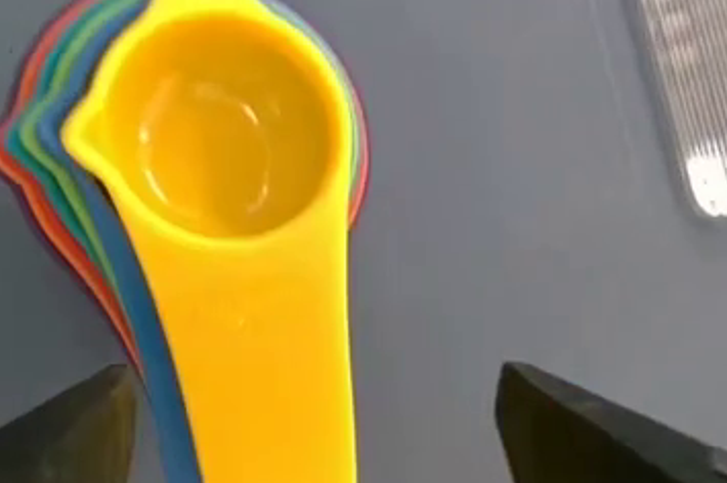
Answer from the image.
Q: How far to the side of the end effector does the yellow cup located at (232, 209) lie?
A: 0.7 inches left
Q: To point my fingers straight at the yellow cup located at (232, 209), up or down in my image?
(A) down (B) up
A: (B) up
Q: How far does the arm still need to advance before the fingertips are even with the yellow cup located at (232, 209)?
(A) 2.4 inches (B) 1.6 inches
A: (B) 1.6 inches
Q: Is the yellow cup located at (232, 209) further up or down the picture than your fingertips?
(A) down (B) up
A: (B) up
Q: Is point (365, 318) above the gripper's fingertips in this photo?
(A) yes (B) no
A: (A) yes
